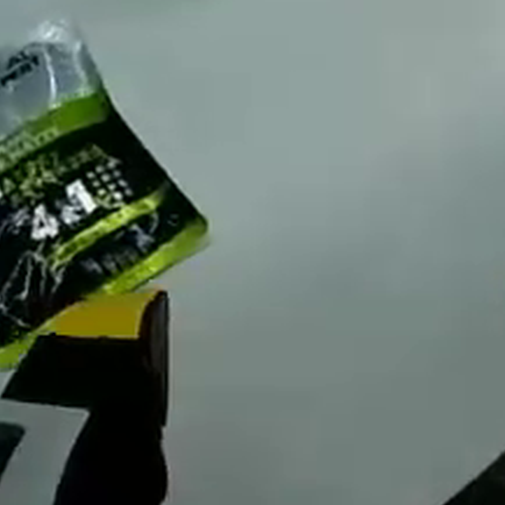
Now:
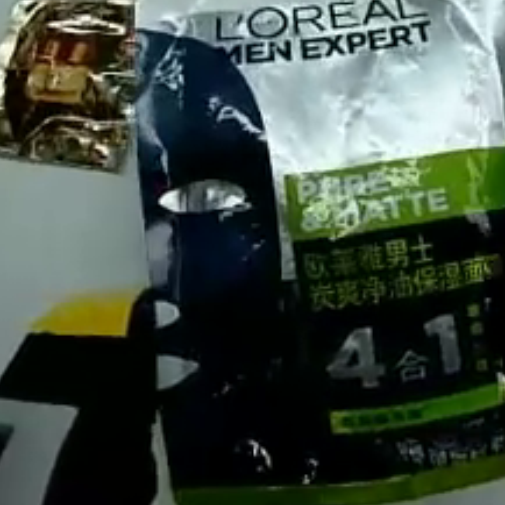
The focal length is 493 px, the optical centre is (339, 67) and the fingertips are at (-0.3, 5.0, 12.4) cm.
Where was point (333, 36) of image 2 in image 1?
out of view
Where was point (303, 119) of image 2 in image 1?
out of view
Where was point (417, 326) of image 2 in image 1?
[64, 192]
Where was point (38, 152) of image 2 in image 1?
out of view
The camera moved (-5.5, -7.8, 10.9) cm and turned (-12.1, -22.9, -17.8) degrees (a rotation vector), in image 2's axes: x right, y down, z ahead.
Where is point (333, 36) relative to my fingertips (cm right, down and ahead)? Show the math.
Same point in image 1: out of view, so can't triangulate
Estimated depth ≈ 14.5 cm
Right of the camera = (x - centre x) * depth / focal length = (333 - 339) * 14.5 / 493 = -0.2 cm
Down from the camera = (y - centre y) * depth / focal length = (36 - 67) * 14.5 / 493 = -0.9 cm
Offset = (right, down, depth) - fingertips = (-0.2, -0.9, 14.5) - (-0.3, 5.0, 12.4) = (0.1, -5.9, 2.1) cm
If I closed now, would that point be between the fingertips? no
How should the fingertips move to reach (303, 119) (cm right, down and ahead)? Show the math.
Same point in image 1: out of view, so can't triangulate
Estimated depth ≈ 13.3 cm
Right of the camera = (x - centre x) * depth / focal length = (303 - 339) * 13.3 / 493 = -1.0 cm
Down from the camera = (y - centre y) * depth / focal length = (119 - 67) * 13.3 / 493 = 1.4 cm
Offset = (right, down, depth) - fingertips = (-1.0, 1.4, 13.3) - (-0.3, 5.0, 12.4) = (-0.7, -3.6, 0.9) cm
If I closed now, would that point be between the fingertips? no
